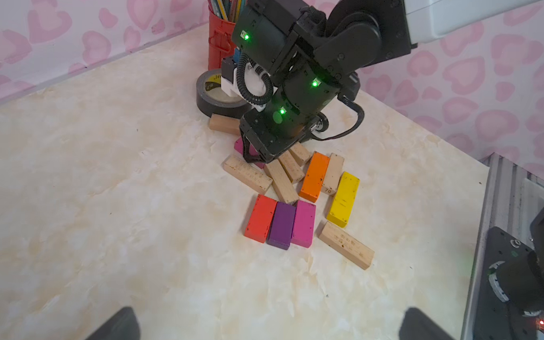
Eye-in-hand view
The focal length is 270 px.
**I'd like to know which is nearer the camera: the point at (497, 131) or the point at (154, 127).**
I'd say the point at (154, 127).

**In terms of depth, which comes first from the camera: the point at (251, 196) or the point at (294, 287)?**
The point at (294, 287) is the nearer one.

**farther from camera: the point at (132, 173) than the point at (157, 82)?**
No.

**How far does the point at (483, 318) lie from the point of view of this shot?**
It's roughly 0.356m from the lens.

